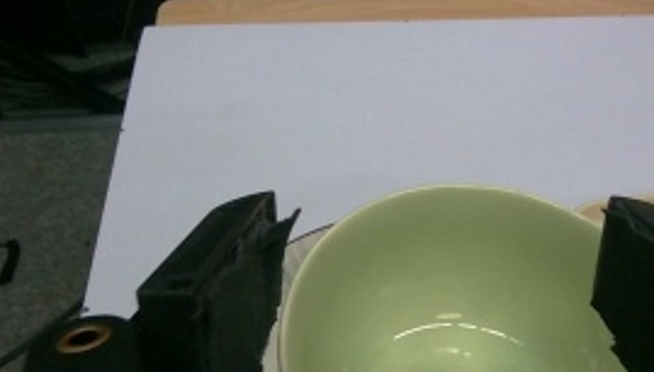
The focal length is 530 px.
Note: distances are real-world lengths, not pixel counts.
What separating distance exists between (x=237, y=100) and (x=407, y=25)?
6.34 inches

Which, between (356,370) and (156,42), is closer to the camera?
(356,370)

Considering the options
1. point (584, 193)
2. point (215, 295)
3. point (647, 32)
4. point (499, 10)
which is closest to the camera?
point (215, 295)

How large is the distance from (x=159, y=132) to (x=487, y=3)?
332 mm

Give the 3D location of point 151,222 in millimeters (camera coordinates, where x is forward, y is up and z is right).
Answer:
(264, -18, -83)

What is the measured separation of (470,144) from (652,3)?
35.2 cm

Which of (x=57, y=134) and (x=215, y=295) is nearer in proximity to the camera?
(x=215, y=295)

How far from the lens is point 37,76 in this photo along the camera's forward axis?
1214 millimetres

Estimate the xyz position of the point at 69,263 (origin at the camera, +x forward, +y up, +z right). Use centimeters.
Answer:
(98.1, -14.0, -45.1)

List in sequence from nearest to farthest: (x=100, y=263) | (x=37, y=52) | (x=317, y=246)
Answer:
1. (x=317, y=246)
2. (x=100, y=263)
3. (x=37, y=52)

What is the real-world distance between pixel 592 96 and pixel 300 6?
254mm

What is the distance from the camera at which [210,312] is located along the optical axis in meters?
0.071

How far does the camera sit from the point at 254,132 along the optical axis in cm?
31.5

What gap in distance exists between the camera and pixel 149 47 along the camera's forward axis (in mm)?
383

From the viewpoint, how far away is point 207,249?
80mm

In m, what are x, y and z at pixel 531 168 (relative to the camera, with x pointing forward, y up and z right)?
(0.292, 0.010, 0.118)

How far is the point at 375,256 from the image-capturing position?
0.575 ft

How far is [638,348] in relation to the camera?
0.083m

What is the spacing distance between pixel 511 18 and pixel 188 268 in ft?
1.523

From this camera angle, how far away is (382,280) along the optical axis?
180 mm

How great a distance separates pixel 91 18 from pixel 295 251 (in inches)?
47.62

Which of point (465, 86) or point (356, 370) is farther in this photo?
point (465, 86)

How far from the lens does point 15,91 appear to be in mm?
1274
